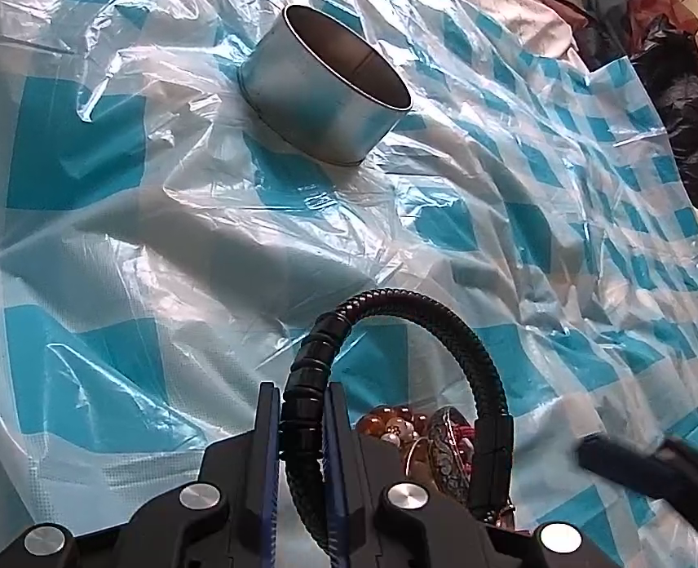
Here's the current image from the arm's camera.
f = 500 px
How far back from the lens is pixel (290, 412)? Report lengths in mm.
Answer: 112 mm
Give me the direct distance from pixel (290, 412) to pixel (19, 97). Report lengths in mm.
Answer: 160 mm
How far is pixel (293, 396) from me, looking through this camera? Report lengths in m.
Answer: 0.115 m
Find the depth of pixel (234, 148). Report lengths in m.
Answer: 0.222 m
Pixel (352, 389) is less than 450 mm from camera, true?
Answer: yes
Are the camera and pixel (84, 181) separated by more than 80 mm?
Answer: yes
